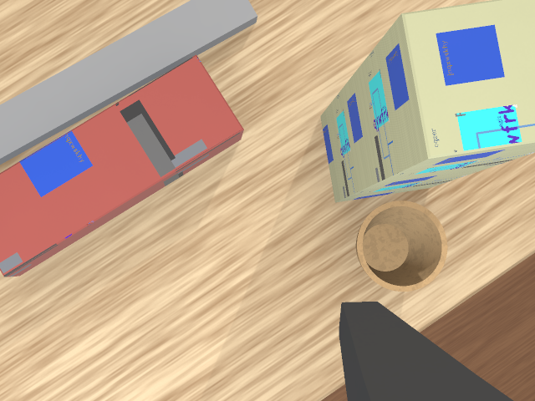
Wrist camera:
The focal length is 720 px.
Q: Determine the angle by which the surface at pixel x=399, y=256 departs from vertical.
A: 90 deg
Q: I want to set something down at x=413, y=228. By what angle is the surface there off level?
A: 78 deg
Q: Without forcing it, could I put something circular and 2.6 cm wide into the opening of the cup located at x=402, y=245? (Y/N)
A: Y
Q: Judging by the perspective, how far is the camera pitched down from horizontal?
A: 83 deg
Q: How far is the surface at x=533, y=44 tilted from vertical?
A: 90 deg
